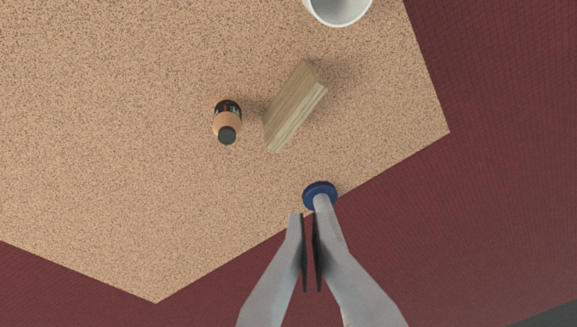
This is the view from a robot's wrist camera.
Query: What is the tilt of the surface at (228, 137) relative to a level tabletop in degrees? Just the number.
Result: 0
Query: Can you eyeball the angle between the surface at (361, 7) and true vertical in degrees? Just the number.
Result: 1
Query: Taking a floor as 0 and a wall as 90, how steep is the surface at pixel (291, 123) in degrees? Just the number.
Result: 0
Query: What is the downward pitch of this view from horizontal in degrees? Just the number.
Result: 52
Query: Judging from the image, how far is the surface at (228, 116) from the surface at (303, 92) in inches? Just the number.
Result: 5
